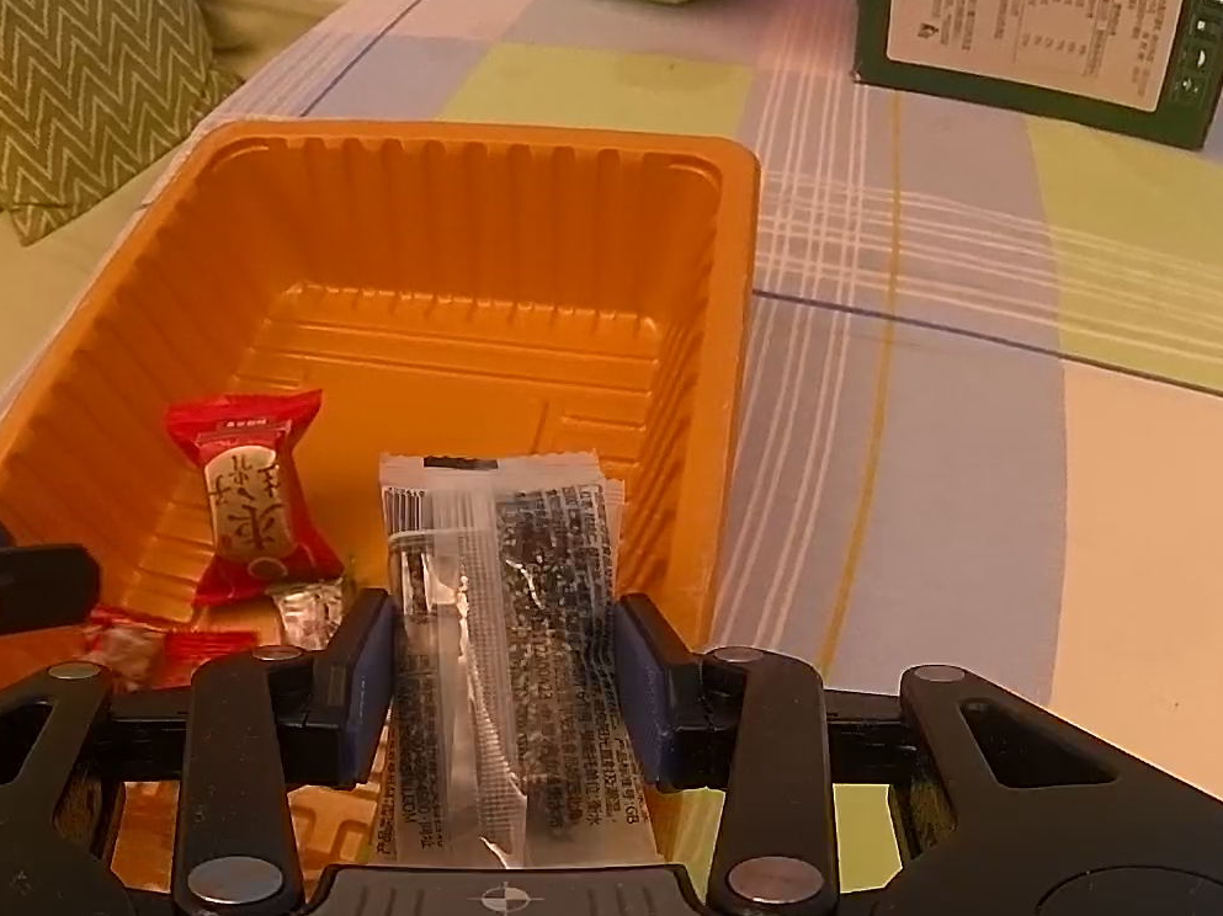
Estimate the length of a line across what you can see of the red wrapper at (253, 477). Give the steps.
Real size: about 5.9 cm
Edges: (241, 395), (271, 586)
Size in pixels = sqrt((271 - 241)^2 + (586 - 395)^2) = 193 px
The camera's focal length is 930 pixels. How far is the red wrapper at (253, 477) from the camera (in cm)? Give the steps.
Depth = focal length * real size / size in pixels = 930 * 5.9 / 193 = 28.4 cm
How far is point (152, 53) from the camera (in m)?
1.068
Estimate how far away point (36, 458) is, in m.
0.257
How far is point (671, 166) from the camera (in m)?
0.307
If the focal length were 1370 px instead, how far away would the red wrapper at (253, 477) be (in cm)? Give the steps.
Depth = focal length * real size / size in pixels = 1370 * 5.9 / 193 = 41.9 cm
